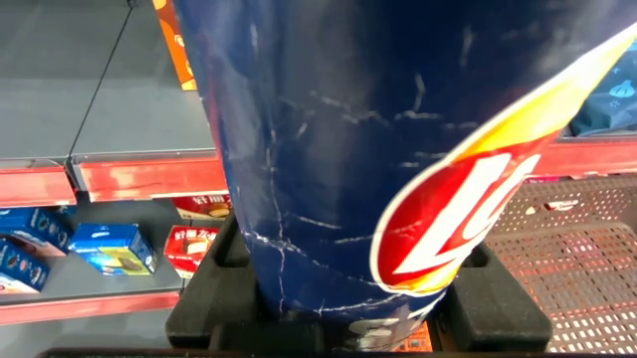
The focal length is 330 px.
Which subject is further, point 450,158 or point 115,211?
point 115,211

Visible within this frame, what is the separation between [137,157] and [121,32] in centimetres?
21.7

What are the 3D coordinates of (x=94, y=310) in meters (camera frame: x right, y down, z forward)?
(-0.416, 0.245, 0.603)

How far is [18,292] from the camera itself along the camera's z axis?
1.897 feet

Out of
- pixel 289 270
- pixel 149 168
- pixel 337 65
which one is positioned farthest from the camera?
pixel 149 168

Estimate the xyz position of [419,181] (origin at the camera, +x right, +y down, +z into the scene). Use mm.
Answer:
(15, 0, 47)

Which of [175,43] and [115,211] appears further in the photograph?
[115,211]

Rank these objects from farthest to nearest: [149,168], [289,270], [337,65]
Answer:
[149,168] → [289,270] → [337,65]

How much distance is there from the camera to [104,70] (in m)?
0.38

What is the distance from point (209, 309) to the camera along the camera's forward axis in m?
0.07

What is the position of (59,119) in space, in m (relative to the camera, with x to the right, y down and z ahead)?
(-0.265, -0.061, 0.332)

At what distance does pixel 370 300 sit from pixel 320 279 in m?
0.01

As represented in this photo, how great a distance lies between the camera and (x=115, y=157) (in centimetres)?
30.9

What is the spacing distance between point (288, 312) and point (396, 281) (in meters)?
0.03

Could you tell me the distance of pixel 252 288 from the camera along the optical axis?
78 mm

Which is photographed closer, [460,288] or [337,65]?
[337,65]

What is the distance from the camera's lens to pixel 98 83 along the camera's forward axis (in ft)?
1.20

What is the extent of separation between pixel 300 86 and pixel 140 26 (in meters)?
0.49

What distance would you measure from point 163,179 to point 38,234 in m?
0.43

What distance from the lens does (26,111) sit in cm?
33.6

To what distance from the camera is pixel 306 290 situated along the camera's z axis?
0.07m

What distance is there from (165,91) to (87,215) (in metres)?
0.45

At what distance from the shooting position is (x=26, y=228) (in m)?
0.55
